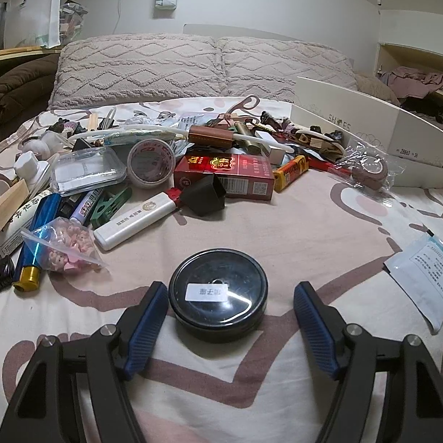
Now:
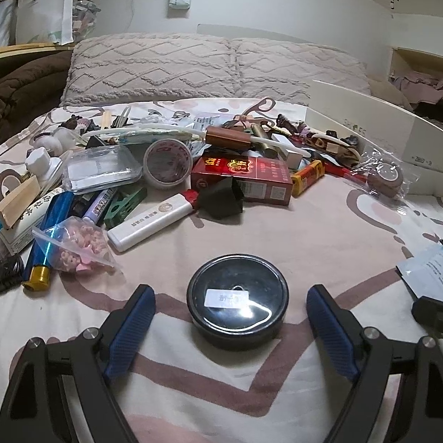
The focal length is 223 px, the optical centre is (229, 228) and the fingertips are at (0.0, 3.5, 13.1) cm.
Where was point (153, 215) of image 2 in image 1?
[137, 214]
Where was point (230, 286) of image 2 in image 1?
[210, 279]
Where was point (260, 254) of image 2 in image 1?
[242, 248]
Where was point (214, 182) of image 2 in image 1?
[197, 180]
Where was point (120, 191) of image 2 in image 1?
[106, 192]
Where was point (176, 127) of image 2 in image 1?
[159, 127]
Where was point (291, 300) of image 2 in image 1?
[273, 293]
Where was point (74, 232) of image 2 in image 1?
[61, 232]
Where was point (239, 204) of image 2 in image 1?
[221, 200]
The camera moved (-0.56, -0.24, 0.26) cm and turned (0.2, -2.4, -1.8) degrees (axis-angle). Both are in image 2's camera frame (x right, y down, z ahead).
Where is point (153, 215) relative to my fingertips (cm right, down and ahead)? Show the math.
Match in image 1: (137, 214)
Lens distortion: small
Corrected for the turn = (137, 214) rotated by (-0.2, 2.4, 1.8) degrees = (148, 212)
Parallax in x = 148 - 153 = -5 px, too small to triangulate
Depth ~ 15.5 cm
Right of the camera ~ -5.5 cm
Down from the camera ~ -1.0 cm
Offset = (right, down, depth) - fingertips = (-5.5, -1.0, 15.5) - (0.0, 3.5, 13.1) = (-5.5, -4.5, 2.4) cm
Between the fingers? no
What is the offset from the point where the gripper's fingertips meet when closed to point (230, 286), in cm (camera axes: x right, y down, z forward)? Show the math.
Match in image 1: (210, 279)
Lens distortion: too large to triangulate
Depth ~ 10.3 cm
Right of the camera = (x - centre x) * depth / focal length = (230 - 229) * 10.3 / 223 = 0.0 cm
Down from the camera = (y - centre y) * depth / focal length = (286 - 228) * 10.3 / 223 = 2.7 cm
Offset = (right, down, depth) - fingertips = (0.0, 2.7, 10.3) - (0.0, 3.5, 13.1) = (0.0, -0.8, -2.8) cm
Between the fingers? maybe
